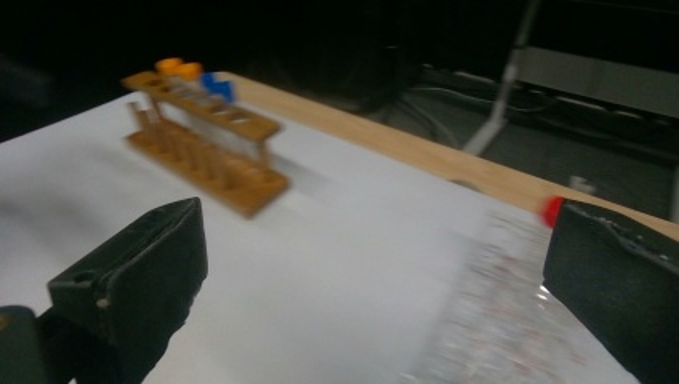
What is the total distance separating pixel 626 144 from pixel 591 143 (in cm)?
15.1

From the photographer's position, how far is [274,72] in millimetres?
1671

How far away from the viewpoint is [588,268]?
0.076 metres

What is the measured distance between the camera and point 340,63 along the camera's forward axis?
1605 millimetres

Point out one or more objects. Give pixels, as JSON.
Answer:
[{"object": "red cap", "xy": [551, 213]}]

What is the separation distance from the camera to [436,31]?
6.734ft

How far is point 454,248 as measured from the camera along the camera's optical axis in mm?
337

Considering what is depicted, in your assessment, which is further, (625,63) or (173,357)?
(625,63)

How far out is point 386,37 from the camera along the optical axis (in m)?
1.590

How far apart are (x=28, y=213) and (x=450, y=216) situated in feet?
1.507

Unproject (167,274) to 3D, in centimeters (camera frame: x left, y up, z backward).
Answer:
(3.5, -1.7, -7.1)

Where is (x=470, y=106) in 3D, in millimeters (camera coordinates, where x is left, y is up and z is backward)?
(-700, 459, -1843)

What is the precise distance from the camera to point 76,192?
1.320 ft

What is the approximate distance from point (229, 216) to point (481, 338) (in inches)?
10.41

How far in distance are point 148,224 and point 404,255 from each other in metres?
0.284

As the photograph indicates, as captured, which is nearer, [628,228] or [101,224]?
[628,228]

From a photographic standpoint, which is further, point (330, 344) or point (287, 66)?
point (287, 66)

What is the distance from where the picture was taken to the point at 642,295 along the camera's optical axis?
0.065 m
